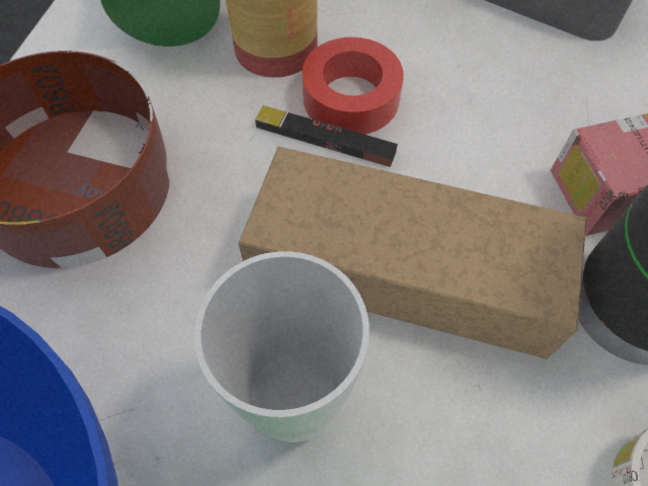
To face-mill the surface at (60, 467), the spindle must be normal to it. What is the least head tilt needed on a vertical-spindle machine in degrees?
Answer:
47 deg
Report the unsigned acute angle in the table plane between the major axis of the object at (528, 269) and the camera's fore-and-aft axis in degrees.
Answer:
74 deg
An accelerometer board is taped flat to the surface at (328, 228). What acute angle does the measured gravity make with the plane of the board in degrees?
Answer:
90 deg
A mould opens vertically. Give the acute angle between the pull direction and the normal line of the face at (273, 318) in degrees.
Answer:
84 deg
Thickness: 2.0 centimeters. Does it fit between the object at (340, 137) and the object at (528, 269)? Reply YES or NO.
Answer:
YES
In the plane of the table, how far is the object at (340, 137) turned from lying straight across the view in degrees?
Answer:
20 deg
